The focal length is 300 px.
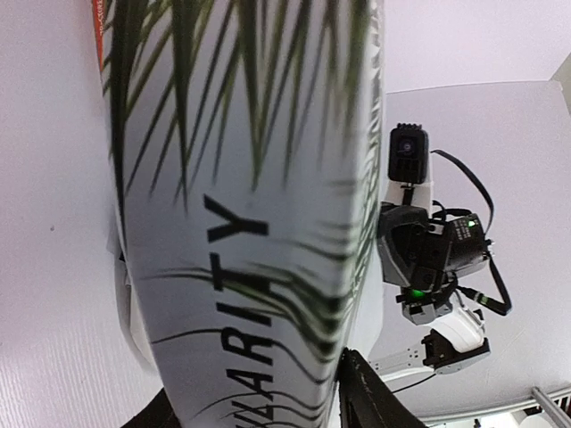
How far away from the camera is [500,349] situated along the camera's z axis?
2.254 ft

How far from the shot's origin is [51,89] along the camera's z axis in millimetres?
176

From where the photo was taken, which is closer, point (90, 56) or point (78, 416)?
point (78, 416)

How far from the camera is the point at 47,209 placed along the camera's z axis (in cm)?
17.4

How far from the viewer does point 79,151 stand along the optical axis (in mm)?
205

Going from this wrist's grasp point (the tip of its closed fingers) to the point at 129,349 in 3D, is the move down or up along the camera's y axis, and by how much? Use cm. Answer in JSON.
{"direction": "down", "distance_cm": 7.2}

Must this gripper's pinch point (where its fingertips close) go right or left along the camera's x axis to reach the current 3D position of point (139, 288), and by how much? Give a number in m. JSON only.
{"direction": "left", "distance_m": 0.028}

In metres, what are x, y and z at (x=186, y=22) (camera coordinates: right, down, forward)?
(-0.014, -0.029, 0.040)

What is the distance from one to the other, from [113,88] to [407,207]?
0.220m

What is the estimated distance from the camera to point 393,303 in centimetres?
82.4

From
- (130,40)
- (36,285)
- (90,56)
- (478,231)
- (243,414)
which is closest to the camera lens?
(130,40)

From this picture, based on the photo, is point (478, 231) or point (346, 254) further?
point (478, 231)

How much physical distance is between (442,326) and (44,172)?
50.2cm

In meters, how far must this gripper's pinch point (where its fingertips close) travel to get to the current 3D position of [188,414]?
0.043

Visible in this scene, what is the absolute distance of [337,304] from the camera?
5.2 centimetres

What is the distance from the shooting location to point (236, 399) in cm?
6.1

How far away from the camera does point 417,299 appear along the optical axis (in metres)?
0.324

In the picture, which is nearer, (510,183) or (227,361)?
(227,361)

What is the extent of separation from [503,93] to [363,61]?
3.519ft

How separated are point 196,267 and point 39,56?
0.778 ft

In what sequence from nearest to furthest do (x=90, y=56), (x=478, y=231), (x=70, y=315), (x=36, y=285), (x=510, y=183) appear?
1. (x=36, y=285)
2. (x=70, y=315)
3. (x=90, y=56)
4. (x=478, y=231)
5. (x=510, y=183)

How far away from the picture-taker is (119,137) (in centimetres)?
4.6

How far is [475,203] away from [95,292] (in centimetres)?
92.2

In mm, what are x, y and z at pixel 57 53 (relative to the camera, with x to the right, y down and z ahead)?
(-178, -125, 178)

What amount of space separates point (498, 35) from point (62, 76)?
34.22 inches

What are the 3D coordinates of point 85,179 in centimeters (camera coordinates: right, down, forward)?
(-15.4, -2.3, 20.9)

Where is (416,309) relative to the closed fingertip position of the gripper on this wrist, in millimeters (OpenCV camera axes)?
(166, 70, 233)
